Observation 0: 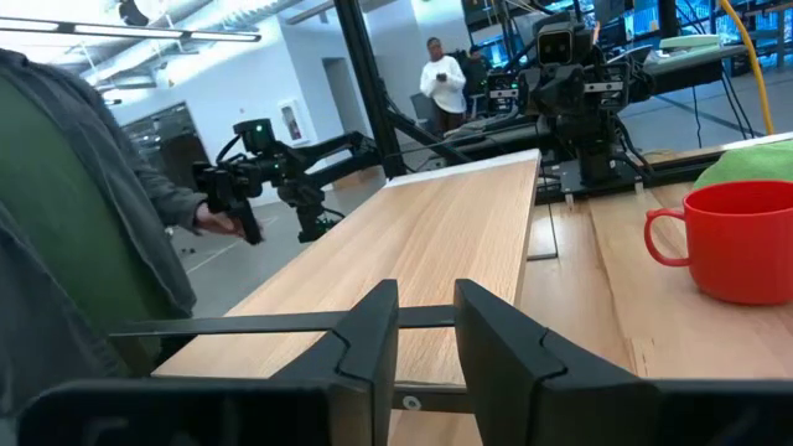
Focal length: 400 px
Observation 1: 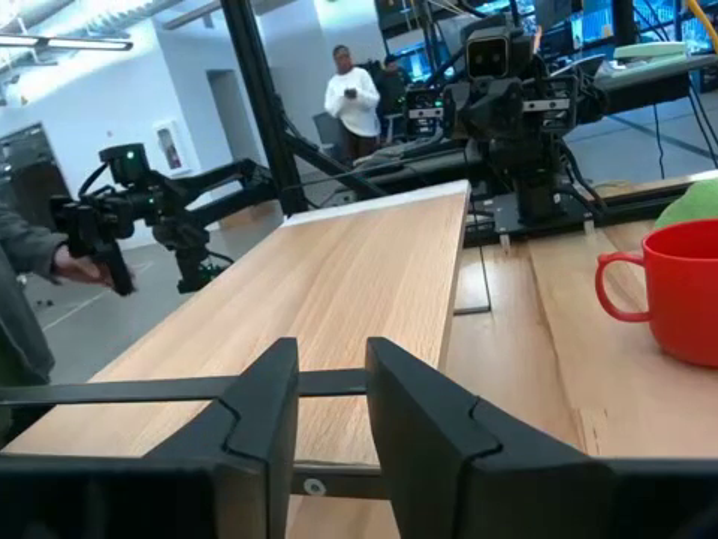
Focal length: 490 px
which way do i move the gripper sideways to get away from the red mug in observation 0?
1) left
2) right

1) left

